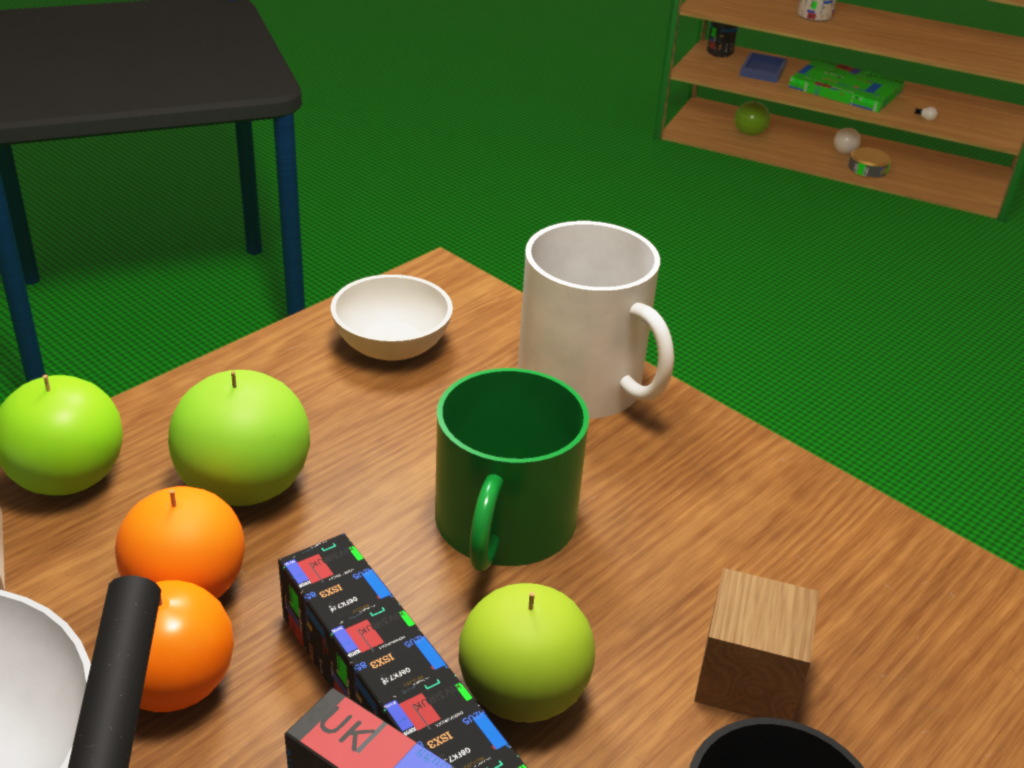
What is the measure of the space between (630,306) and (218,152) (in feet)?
6.154

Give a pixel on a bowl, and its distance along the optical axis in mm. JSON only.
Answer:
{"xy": [391, 315], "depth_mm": 867}

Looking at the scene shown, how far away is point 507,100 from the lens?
8.971 feet

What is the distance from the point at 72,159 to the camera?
7.809 feet

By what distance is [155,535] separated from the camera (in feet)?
1.978

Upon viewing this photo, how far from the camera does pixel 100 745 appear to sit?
17.25 inches

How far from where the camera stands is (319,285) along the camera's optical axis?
205.3 cm

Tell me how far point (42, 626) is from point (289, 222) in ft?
3.794

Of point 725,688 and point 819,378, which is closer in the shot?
point 725,688

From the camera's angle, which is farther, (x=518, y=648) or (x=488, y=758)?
(x=518, y=648)

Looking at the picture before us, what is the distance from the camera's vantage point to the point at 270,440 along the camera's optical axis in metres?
0.667

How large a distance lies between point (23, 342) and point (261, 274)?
0.510 m

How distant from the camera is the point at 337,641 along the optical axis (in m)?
0.570

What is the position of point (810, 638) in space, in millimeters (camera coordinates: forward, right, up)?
(581, 147, -126)

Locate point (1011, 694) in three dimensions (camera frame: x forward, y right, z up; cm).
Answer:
(62.4, 26.4, -16.4)

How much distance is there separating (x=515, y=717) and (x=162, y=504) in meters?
0.214

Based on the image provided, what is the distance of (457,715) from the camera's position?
539 mm

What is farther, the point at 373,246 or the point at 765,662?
the point at 373,246
